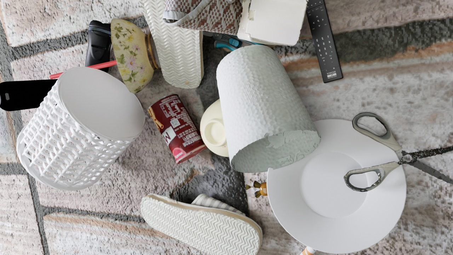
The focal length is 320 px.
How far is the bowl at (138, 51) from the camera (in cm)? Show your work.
Opposite edges: (115, 18), (135, 93)
Real size ≈ 15.0 cm
Size in the image = sqrt((135 - 115)^2 + (93 - 18)^2) = 78 px
Distance = focal length * real size / size in the image = 320 * 15.0 / 78 = 61.5 cm
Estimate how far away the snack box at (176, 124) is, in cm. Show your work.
Opposite edges: (161, 98), (192, 156)
Real size ≈ 12.9 cm
Size in the image = sqrt((192 - 161)^2 + (156 - 98)^2) = 66 px
Distance = focal length * real size / size in the image = 320 * 12.9 / 66 = 62.5 cm
